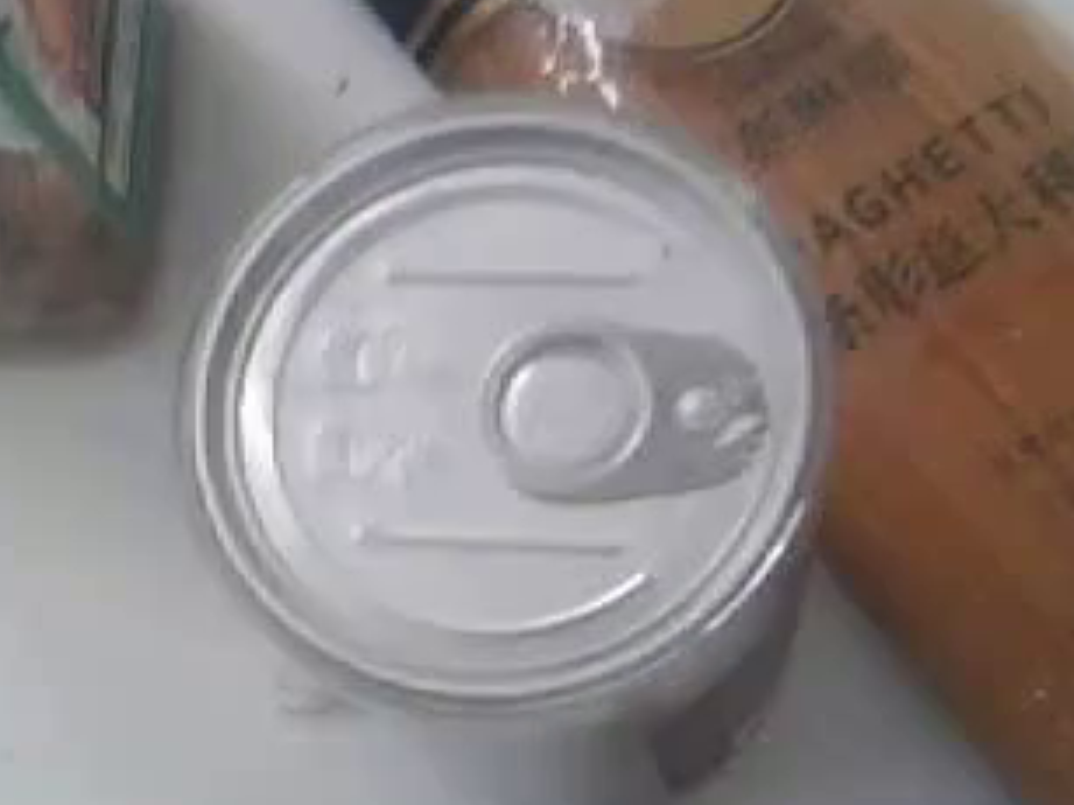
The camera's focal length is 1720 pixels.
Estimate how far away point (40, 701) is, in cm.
32.5
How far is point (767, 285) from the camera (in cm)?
19.3
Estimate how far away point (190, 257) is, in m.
0.344
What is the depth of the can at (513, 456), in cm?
19.6
